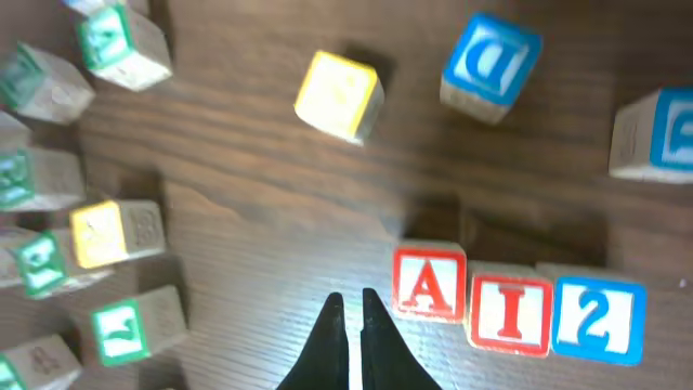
what is distance of the yellow block at (x=338, y=95) to the camera

About 15.6 cm

Does the camera see the point at (x=588, y=92) at a greater distance than the point at (x=287, y=310)? (yes/no)

No

In this picture, how far from the camera is the point at (x=616, y=218)?

About 15.6 cm

I'm checking: the point at (x=472, y=329) further than 8.3 cm from the camera? (yes/no)

Yes

Checking: how far is the point at (x=248, y=260) from my camera right now?

About 19.6 cm

